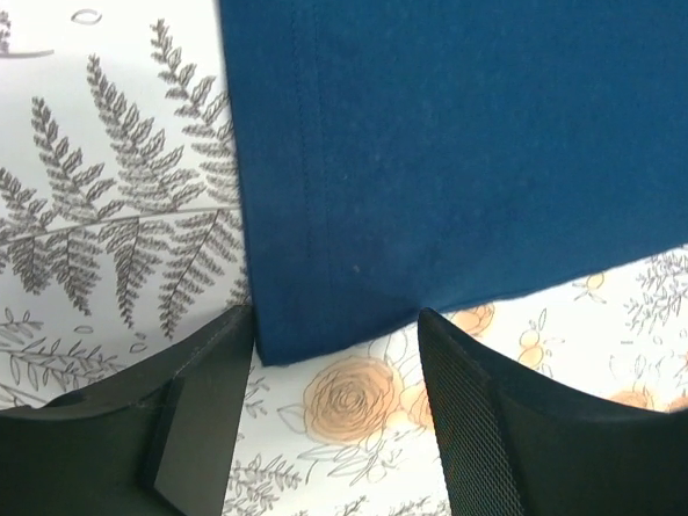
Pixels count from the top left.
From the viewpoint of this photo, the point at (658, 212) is 18.7 cm away.
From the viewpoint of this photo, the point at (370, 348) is 16.9 cm away.
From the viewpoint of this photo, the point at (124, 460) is 6.2 cm away.
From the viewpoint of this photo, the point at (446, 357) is 10.9 cm away.
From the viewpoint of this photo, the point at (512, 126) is 15.6 cm away.
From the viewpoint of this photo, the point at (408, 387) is 18.1 cm away.
